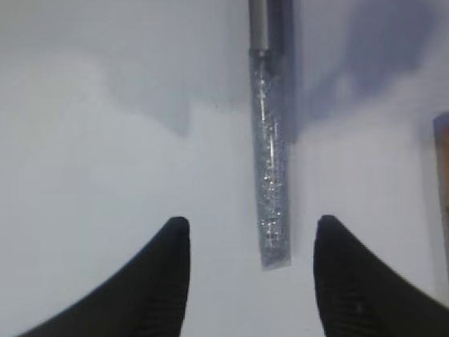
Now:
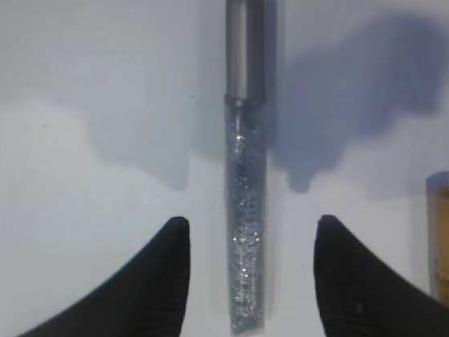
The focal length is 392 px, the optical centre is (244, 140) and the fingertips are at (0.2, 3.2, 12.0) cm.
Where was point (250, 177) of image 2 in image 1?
[274, 119]
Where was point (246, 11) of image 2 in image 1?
out of view
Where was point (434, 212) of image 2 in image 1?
[441, 150]
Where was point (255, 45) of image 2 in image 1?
[274, 2]
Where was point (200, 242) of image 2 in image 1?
[232, 181]
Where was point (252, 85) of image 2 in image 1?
[272, 37]
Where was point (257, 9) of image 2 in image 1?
out of view
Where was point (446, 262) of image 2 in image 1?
out of view
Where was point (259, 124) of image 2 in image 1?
[279, 72]
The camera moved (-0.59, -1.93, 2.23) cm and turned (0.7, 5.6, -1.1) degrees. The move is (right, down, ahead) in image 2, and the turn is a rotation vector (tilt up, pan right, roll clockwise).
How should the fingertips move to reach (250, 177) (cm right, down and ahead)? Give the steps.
In image 1: (274, 119)
Lens distortion: small
Without the rotation = (274, 119) rotated by (-0.7, -5.6, 1.1) degrees = (236, 124)
Shift in y = 124 − 177 = -53 px
Pixels from centre = 124 − 140 = -16 px
Depth = (focal length × move down − pixels from centre × move ahead) ÷ shift = (392 × (-1.93) − (-16) × 2.23) ÷ (-53) = (-756.56 − (-35.68)) ÷ (-53) = -720.88 ÷ (-53) = 13.6 cm
Right of the camera = (x − centre x) × depth ÷ focal length = (250 − 244) × 13.6 ÷ 392 = 0.2 cm
Down from the camera = (y − centre y) × depth ÷ focal length = (177 − 140) × 13.6 ÷ 392 = 1.3 cm
Offset = (right, down, depth) − fingertips = (0.2, 1.3, 13.6) − (0.2, 3.2, 12.0) = (0.0, -1.9, 1.6) cm
Between the fingers? no
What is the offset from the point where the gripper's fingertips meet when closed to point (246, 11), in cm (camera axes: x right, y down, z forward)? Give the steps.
In image 1: out of view, so can't triangulate
Depth ≈ 11.9 cm
Right of the camera = (x − centre x) × depth ÷ focal length = (246 − 244) × 11.9 ÷ 392 = 0.1 cm
Down from the camera = (y − centre y) × depth ÷ focal length = (11 − 140) × 11.9 ÷ 392 = -3.9 cm
Offset = (right, down, depth) − fingertips = (0.1, -3.9, 11.9) − (0.2, 3.2, 12.0) = (-0.1, -7.1, -0.1) cm
Between the fingers? no
